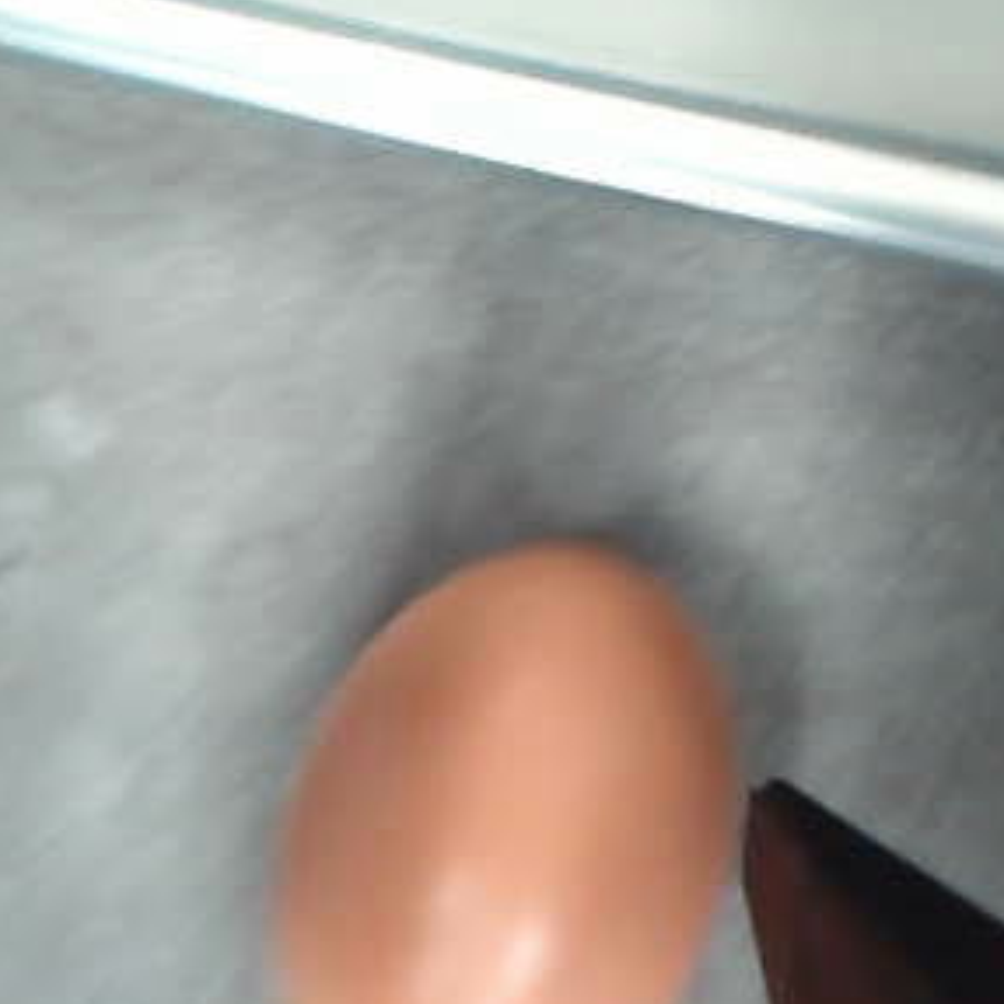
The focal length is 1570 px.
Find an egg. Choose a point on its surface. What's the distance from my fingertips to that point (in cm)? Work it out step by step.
Where the fingertips would meet: at (358, 838), depth ~ 12.3 cm
Egg: at (508, 844), depth ~ 14.6 cm
Forward = object depth - fingertip depth = 14.6 - 12.3 = 2.3 cm
Right of the fingertips ~ 1.4 cm
Down from the fingertips ~ 0.6 cm
Straight-line distance = sqrt(forward**2 + right**2 + down**2) = sqrt(2.3**2 + 1.4**2 + 0.6**2) = 2.8 cm
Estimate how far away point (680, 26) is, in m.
0.150
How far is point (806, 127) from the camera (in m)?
0.160
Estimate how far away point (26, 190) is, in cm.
21.4
